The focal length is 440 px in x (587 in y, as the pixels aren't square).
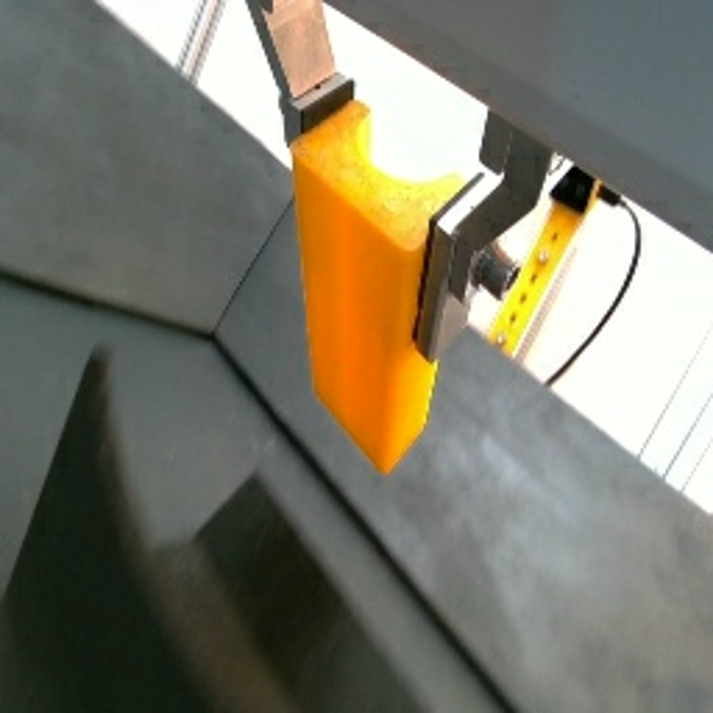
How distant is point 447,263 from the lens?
0.344 feet

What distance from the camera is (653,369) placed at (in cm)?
44.2

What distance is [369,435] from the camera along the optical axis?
0.548 feet

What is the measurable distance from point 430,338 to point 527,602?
0.241 metres

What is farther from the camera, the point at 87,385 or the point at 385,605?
the point at 385,605

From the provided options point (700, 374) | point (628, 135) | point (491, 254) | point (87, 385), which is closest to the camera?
point (628, 135)

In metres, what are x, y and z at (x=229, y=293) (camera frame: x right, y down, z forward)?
(-0.127, -0.053, 0.466)

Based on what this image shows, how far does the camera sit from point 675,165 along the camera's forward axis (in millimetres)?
59

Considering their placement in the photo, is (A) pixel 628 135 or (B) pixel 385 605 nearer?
(A) pixel 628 135

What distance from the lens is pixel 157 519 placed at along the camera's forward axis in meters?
0.219

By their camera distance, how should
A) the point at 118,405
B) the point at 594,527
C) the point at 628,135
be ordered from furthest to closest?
the point at 594,527, the point at 118,405, the point at 628,135

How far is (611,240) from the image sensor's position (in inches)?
18.95

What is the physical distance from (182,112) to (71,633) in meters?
0.410

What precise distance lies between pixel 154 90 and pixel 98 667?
0.409m

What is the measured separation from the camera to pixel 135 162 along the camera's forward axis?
1.271 feet

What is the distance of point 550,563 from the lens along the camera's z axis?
12.26 inches

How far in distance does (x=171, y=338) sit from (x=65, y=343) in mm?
113

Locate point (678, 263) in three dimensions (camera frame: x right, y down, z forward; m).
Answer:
(0.339, -0.074, 0.443)

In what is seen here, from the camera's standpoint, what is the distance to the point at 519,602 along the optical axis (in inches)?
11.69

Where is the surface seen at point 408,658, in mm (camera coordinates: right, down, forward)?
(35, 132, 254)

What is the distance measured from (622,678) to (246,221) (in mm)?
458

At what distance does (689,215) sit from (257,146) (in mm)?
534

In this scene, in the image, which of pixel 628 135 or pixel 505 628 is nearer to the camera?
pixel 628 135
